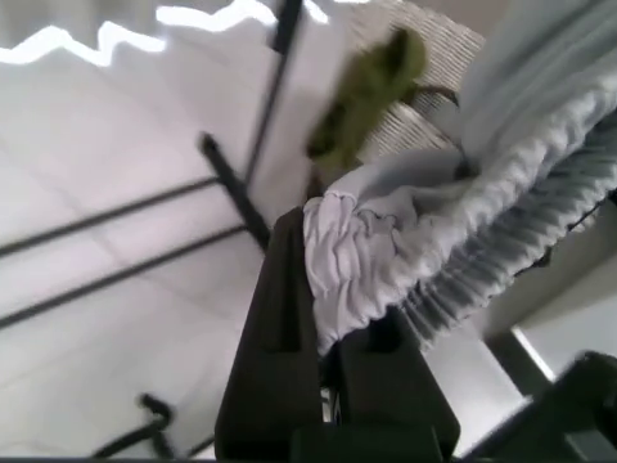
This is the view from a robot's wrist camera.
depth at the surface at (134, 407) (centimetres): 72.2
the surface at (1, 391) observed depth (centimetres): 67.1
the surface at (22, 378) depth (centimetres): 69.0
